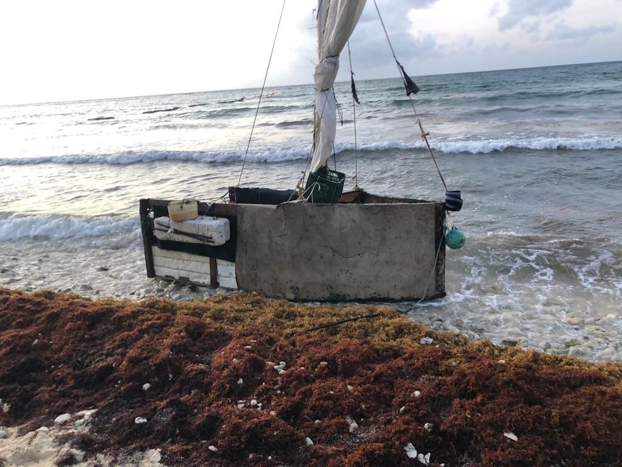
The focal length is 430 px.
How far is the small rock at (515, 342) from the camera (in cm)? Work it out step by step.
Edge pixels: (500, 341), (526, 342)
Real span ≈ 32.3 cm
Apparent span = √((526 - 500)² + (342 - 341)²) = 26 px
Distance = focal length × real span / apparent span = 430 × 32.3 / 26 = 534.2 cm
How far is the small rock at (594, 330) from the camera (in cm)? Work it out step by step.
Edge pixels: (585, 327), (606, 332)
Real span ≈ 28.5 cm
Apparent span = √((606 - 585)² + (332 - 327)²) = 22 px
Distance = focal length × real span / apparent span = 430 × 28.5 / 22 = 557.0 cm
